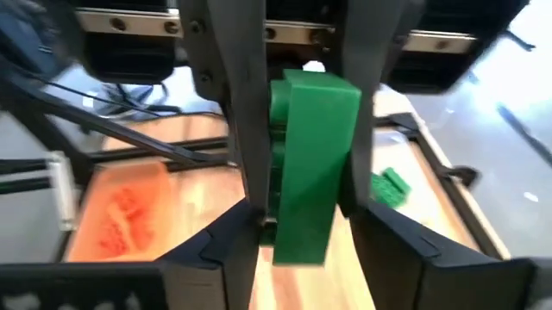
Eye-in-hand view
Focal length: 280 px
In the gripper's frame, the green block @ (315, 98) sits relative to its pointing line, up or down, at 4.3 centimeters up.
